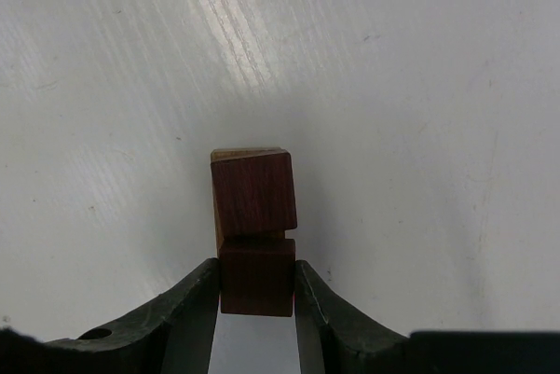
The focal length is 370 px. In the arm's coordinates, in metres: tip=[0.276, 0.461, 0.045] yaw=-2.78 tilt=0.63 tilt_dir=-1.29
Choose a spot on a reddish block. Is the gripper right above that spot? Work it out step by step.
Reddish block: at (256, 266)
Spot straight below the gripper: (255, 268)
Gap right in the picture ≈ 0.000 m
Gap up in the picture ≈ 0.004 m
Picture right, in the arm's axes = (cos(yaw), sin(yaw)) = (cos(-2.78), sin(-2.78)) = (-0.935, -0.354)
Picture up, in the arm's axes = (-sin(yaw), cos(yaw)) = (0.354, -0.935)
Move = gap right * picture right + gap up * picture up = 0.000 * (-0.935, -0.354) + 0.004 * (0.354, -0.935) = (0.001, -0.004) m
Goal = tip + move = (0.276, 0.461) + (0.001, -0.004) = (0.277, 0.457) m
Length of the move = sqrt(0.001^2 + (-0.004)^2) = 0.004 m
Lined up (within 0.02 m)? 0.004 < 0.02, so yes
